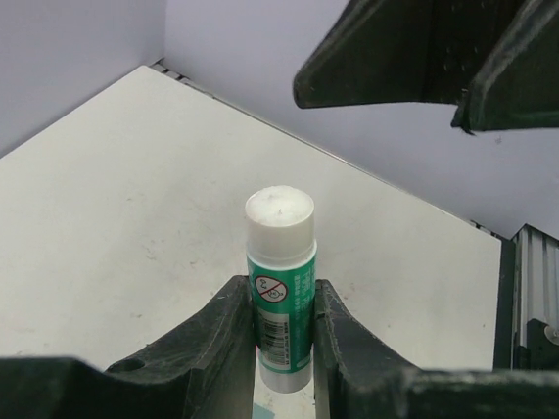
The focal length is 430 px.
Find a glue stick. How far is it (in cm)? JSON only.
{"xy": [281, 247], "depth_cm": 10.6}
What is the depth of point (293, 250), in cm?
10.8
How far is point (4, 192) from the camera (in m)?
0.516
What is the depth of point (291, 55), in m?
0.710
